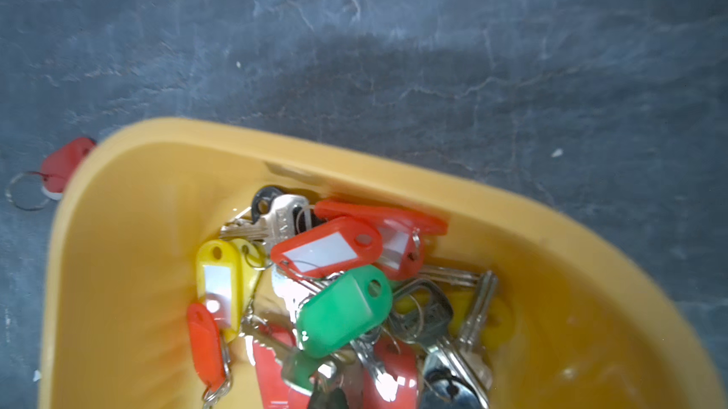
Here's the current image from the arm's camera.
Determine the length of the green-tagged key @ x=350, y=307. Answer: 4.4cm.
